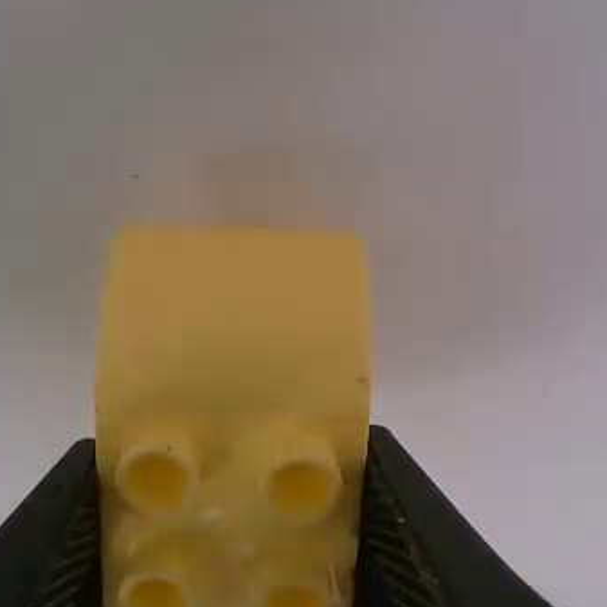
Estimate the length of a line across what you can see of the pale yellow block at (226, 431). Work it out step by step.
Real span ≈ 3.1 cm
Endpoints: (96, 427), (366, 437)
Span in the image = √((366 − 96)² + (437 − 427)²) = 270 px
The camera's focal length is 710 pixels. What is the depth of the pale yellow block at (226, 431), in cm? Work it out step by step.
Distance = focal length × real span ÷ span in the image = 710 × 3.1 ÷ 270 = 8.2 cm
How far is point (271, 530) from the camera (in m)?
0.082
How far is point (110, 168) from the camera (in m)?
0.105
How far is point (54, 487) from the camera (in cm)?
7.6
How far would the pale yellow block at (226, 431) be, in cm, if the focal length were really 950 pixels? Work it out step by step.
Distance = focal length × real span ÷ span in the image = 950 × 3.1 ÷ 270 = 10.9 cm
